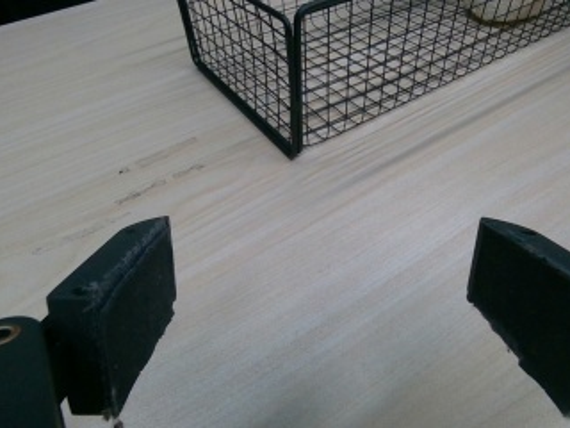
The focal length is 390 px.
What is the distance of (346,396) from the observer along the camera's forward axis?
0.145 meters

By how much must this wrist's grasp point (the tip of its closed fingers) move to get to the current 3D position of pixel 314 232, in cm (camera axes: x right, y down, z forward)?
(0.4, 0.2, 8.2)

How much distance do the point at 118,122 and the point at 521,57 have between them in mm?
295

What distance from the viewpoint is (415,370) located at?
0.148 m

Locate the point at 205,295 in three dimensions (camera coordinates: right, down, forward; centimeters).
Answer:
(-3.6, 3.7, 17.8)

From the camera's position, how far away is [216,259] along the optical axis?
7.47 inches

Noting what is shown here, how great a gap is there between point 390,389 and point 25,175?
243mm

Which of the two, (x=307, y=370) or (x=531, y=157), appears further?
(x=531, y=157)

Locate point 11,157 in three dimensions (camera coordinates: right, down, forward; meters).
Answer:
(-0.181, -0.037, 0.257)

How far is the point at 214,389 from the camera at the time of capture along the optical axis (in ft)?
0.495

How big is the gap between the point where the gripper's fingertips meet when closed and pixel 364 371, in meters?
0.068

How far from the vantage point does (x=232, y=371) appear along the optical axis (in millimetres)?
155

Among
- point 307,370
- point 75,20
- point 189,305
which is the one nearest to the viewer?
point 307,370

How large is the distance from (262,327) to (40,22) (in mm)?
415

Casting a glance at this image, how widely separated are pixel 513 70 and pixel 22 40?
43.3 cm

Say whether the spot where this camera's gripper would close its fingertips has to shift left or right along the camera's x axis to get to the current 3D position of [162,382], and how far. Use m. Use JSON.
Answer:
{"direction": "left", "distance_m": 0.059}

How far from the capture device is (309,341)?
160 millimetres

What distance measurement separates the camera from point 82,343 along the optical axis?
0.215 feet

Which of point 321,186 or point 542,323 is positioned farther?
point 321,186

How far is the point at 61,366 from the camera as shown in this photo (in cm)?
6.6

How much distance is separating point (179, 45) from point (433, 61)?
21.3 centimetres

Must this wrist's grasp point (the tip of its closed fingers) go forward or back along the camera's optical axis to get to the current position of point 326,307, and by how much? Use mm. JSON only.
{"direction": "forward", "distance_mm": 55}

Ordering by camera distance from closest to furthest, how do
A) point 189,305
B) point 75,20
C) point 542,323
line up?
1. point 542,323
2. point 189,305
3. point 75,20

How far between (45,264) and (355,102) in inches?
8.18

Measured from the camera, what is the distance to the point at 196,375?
0.155 m

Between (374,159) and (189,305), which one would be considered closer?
(189,305)

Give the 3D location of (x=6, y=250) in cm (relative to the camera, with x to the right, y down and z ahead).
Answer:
(-14.8, 1.9, 20.6)
